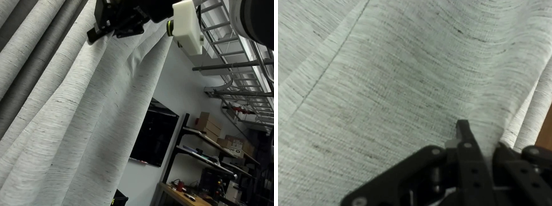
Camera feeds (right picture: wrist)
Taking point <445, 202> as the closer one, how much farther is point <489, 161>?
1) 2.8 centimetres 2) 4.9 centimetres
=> 1) 2.8 centimetres
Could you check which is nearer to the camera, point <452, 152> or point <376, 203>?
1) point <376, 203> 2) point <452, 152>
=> 1) point <376, 203>
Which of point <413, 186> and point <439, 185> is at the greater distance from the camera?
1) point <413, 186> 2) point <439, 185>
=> 2) point <439, 185>
